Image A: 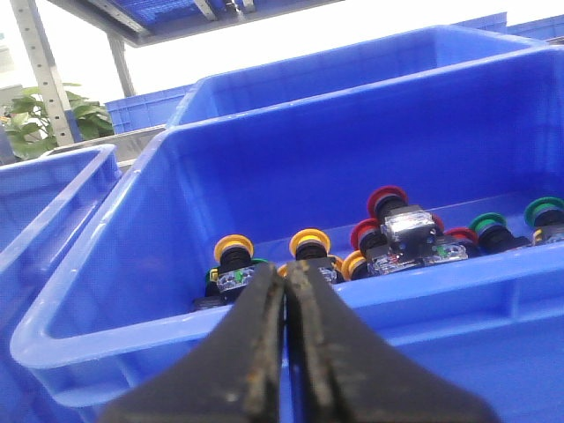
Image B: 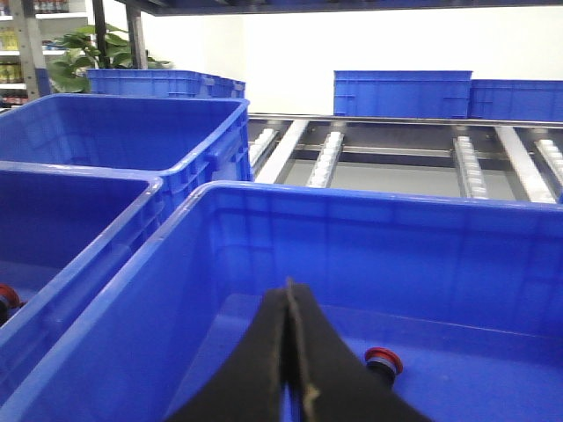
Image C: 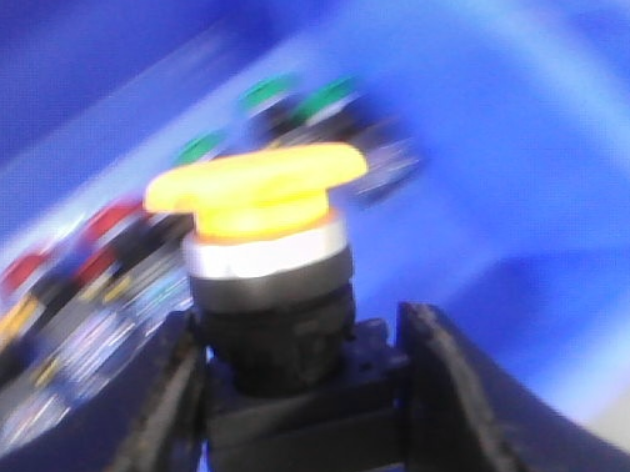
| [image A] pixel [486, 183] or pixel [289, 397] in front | pixel [289, 397] |
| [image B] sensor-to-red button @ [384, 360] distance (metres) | 0.429 |
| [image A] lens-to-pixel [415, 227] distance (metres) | 0.340 |
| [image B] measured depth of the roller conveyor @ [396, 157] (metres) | 1.071 |
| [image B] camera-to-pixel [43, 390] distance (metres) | 0.267 |
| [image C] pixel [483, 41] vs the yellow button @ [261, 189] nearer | yellow button @ [261, 189] |
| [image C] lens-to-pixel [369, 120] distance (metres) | 0.370 |
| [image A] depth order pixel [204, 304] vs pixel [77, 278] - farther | pixel [204, 304] |
